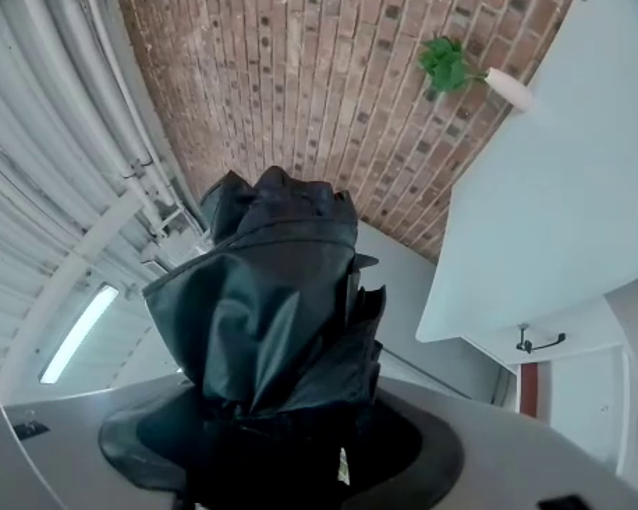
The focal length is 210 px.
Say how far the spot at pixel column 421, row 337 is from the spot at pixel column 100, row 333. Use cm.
315.4 cm
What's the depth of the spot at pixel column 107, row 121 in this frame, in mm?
774 mm
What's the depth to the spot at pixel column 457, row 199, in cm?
65.4 cm
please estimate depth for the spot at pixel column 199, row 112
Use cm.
95.4 cm
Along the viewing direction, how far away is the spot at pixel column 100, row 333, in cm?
158.9 cm
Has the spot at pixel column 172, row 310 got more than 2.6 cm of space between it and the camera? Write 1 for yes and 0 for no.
1
